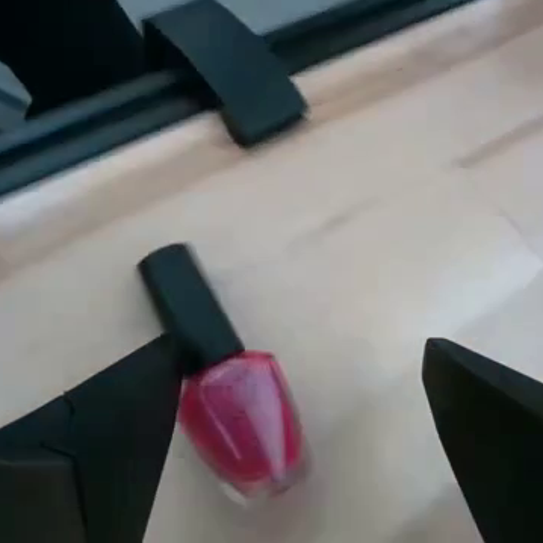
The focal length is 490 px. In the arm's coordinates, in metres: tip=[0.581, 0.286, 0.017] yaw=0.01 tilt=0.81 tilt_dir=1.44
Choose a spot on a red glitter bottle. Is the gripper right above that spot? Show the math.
Red glitter bottle: pixel (226, 401)
Going straight down, the gripper lands at: (286, 378)
Error right in the image ~ -0.017 m
Error up in the image ~ -0.009 m
Image right, in the arm's axes = (cos(yaw), sin(yaw)) = (cos(0.01), sin(0.01)) = (1.000, 0.010)
Image up, in the arm's axes = (-sin(yaw), cos(yaw)) = (-0.010, 1.000)
Move = error right * image right + error up * image up = -0.017 * (1.000, 0.010) + (-0.009) * (-0.010, 1.000) = (-0.017, -0.009) m
Goal = tip + move = (0.581, 0.286) + (-0.017, -0.009) = (0.564, 0.277) m
Length of the move = sqrt((-0.017)**2 + (-0.009)**2) = 0.019 m
Lined up (within 0.02 m)? 0.019 < 0.02, so yes
